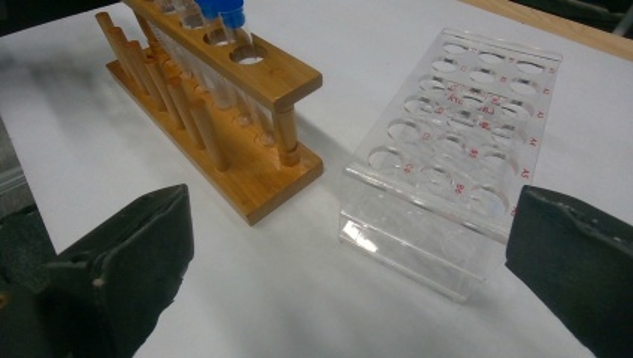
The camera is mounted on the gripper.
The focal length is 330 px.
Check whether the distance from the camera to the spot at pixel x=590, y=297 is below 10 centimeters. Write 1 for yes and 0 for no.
1
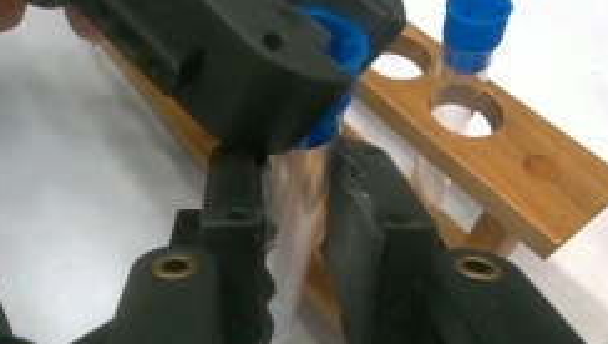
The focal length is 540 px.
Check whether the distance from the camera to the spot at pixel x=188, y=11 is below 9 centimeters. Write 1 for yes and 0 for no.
1
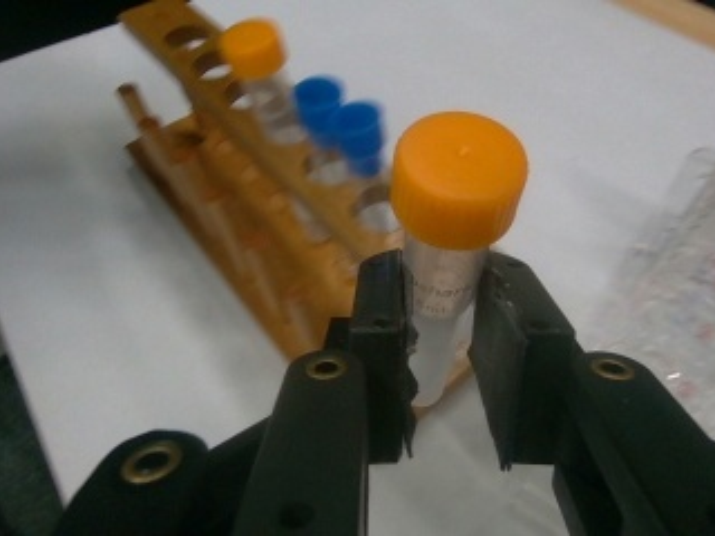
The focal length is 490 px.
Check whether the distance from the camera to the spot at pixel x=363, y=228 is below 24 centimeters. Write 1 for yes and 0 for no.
1
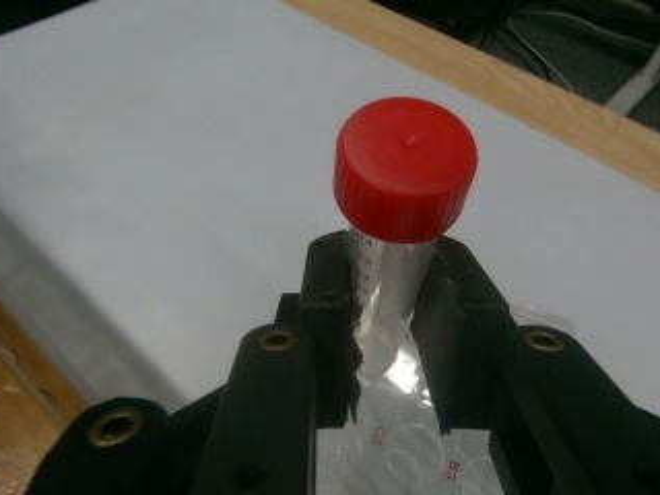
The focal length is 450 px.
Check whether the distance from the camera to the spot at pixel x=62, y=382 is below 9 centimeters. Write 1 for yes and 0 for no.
0
